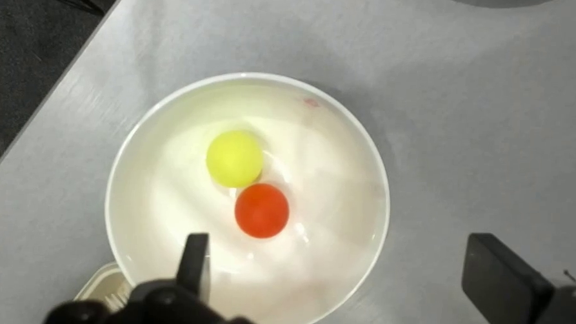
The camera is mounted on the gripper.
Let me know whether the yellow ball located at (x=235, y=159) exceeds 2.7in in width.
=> no
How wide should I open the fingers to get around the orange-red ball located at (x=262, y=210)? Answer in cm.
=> About 3.8cm across.
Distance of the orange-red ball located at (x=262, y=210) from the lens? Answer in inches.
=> 12.9in or so.
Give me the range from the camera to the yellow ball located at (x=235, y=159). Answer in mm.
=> I'd estimate 316mm.
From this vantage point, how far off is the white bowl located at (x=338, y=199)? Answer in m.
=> It's roughly 0.333m from the lens.
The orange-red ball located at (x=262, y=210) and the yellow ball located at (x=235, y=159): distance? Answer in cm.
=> Straight line: 4.1cm.
